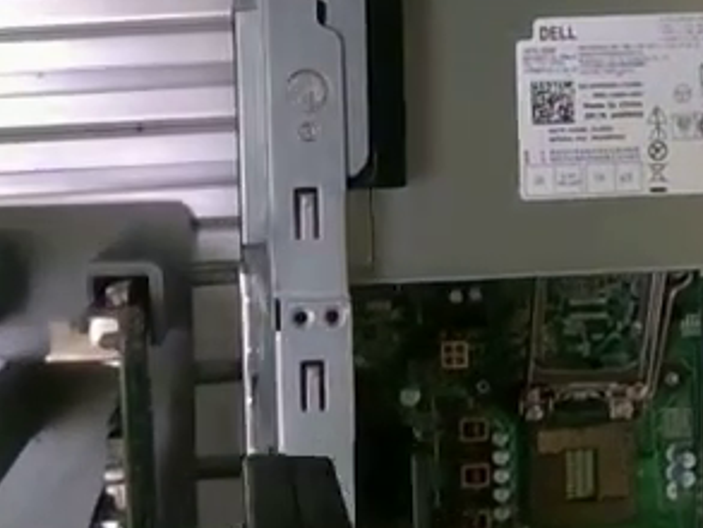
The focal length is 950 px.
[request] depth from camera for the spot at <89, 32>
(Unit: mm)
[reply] 361 millimeters or so.
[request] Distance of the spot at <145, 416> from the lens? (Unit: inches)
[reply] 12.5 inches or so.
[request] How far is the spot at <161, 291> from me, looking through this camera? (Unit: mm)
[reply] Estimated at 333 millimeters.
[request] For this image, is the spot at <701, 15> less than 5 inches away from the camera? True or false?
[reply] false
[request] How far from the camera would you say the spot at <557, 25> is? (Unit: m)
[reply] The camera is 0.229 meters from the spot at <557, 25>.
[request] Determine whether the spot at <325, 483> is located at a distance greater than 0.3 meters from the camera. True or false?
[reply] false
